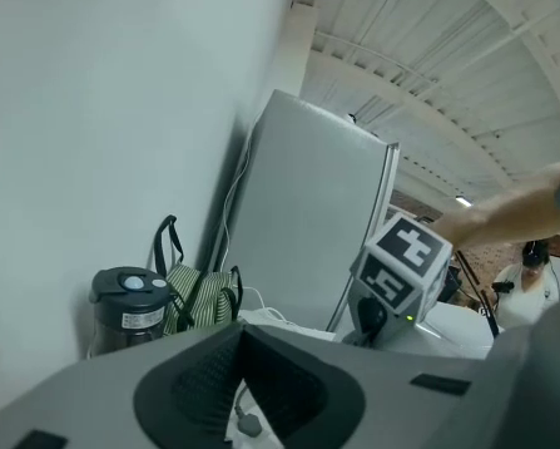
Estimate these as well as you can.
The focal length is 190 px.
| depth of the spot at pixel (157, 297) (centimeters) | 14.9 |
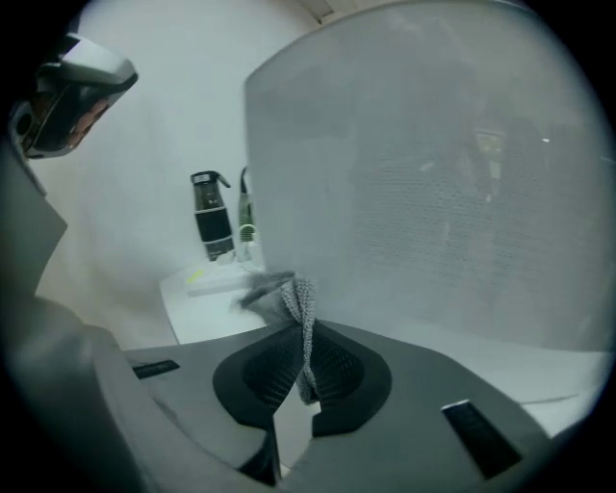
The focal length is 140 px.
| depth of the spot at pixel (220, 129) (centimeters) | 45.5 |
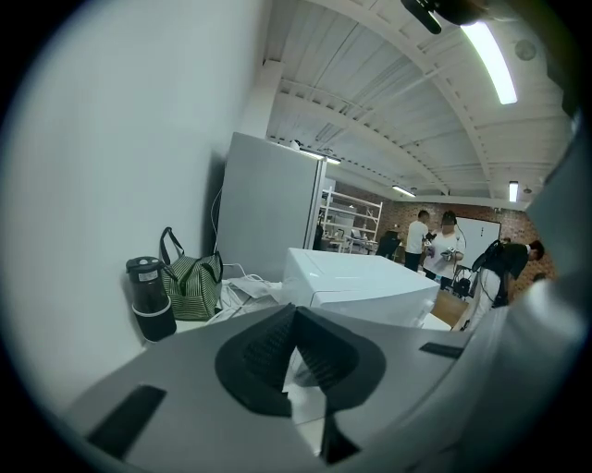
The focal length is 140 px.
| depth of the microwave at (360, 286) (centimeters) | 30.9 |
